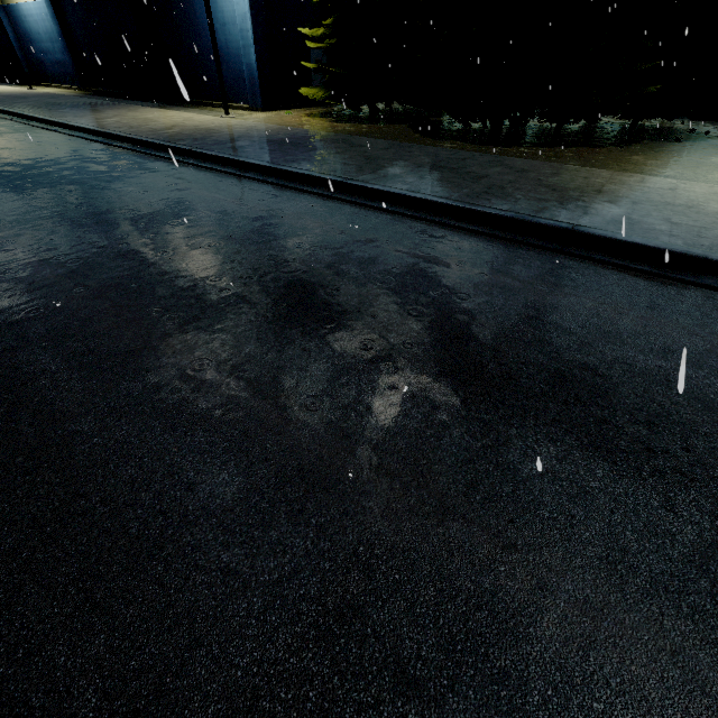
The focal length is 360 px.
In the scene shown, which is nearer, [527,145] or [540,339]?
[540,339]

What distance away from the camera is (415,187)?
782 cm

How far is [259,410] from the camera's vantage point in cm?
318

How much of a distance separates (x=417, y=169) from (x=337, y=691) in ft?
32.4

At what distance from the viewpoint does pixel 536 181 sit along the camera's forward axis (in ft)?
27.6

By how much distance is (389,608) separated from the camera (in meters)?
2.05

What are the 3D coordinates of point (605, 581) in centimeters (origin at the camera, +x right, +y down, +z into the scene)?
(149, 134, 217)

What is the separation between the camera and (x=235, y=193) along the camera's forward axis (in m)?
8.20

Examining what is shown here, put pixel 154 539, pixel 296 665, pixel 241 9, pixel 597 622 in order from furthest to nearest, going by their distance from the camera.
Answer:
pixel 241 9
pixel 154 539
pixel 597 622
pixel 296 665

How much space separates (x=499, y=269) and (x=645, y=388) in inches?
103

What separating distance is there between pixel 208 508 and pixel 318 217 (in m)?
5.98

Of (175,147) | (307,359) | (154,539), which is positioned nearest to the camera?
(154,539)

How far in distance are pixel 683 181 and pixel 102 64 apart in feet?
117

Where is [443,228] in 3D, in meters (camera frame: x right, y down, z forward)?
(1.58, -2.44, 6.70)

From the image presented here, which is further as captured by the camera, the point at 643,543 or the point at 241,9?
the point at 241,9

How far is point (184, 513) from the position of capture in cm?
246

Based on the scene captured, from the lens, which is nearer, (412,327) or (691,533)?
(691,533)

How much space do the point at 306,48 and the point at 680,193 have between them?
21603 millimetres

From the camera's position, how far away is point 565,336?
411 cm

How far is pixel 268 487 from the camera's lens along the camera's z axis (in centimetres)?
261

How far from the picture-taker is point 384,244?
6.09 metres

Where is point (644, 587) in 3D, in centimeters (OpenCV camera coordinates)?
(171, 137, 215)

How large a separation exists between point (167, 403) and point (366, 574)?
2247mm
